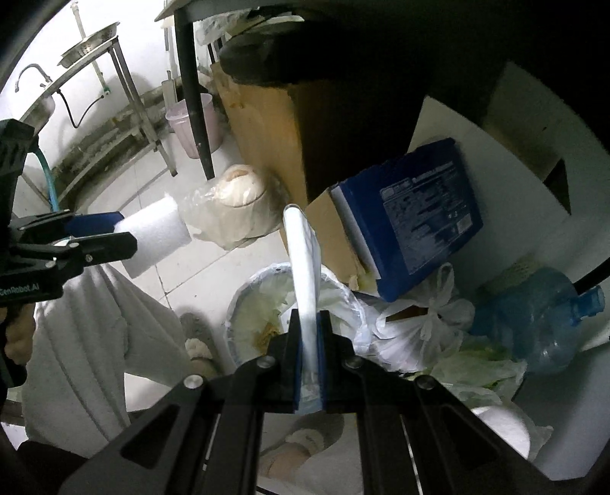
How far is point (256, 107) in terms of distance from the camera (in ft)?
1.453

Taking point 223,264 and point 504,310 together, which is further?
point 223,264

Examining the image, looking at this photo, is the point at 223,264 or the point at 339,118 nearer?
the point at 339,118

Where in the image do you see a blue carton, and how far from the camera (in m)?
(412,213), 0.306 m

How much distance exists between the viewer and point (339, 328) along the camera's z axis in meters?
0.439

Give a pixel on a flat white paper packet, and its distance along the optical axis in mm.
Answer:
(303,267), 118 mm

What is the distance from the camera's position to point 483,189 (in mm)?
343

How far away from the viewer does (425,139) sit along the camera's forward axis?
1.277 ft

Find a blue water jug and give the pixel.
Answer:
[534,320]

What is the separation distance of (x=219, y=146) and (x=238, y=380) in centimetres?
119.5

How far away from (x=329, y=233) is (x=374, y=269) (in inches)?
3.33

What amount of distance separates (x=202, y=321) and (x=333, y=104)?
26.47 inches

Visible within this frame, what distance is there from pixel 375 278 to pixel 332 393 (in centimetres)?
25.9

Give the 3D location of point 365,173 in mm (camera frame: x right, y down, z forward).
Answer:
(73, -106, 285)

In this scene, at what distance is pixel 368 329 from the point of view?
367mm

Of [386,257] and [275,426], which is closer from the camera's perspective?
[386,257]

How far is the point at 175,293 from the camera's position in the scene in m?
0.680

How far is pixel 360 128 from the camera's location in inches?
19.37

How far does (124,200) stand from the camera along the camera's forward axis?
2.917 ft

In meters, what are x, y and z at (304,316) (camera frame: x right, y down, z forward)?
(-0.002, 0.030, 0.111)
